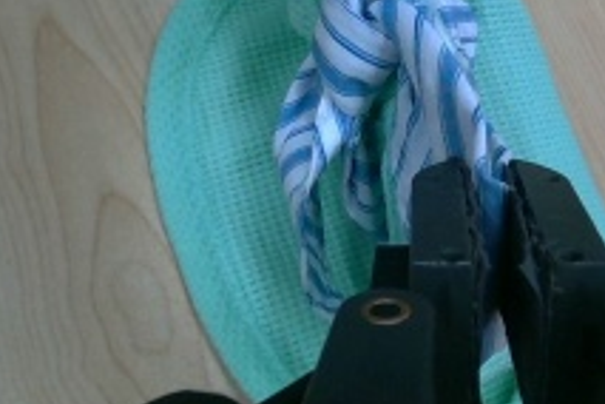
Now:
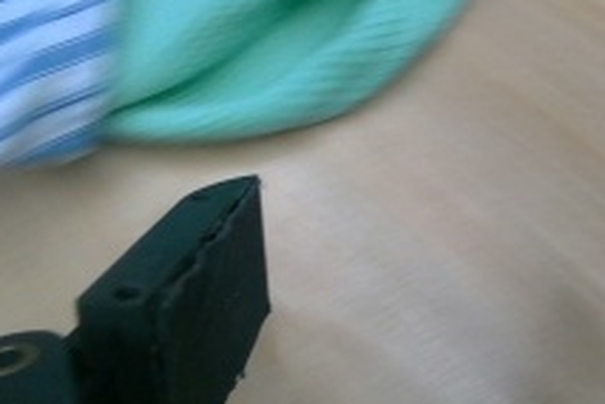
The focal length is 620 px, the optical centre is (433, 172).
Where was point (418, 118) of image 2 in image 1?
out of view
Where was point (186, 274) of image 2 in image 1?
on the gripper
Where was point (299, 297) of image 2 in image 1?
out of view
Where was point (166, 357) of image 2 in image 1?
on the gripper
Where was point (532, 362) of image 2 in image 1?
out of view
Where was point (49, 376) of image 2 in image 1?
on the gripper
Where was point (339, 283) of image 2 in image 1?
out of view
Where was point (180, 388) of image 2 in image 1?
on the gripper
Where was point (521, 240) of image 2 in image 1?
out of view
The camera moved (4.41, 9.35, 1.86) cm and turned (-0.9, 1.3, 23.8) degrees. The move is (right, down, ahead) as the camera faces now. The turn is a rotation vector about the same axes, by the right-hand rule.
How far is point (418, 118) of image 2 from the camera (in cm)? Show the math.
Match in image 1: out of view, so can't triangulate
Depth by eye ≈ 14.2 cm
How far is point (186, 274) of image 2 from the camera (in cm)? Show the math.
Match in image 1: it moves with the camera, so can't triangulate
Depth by eye ≈ 6.9 cm
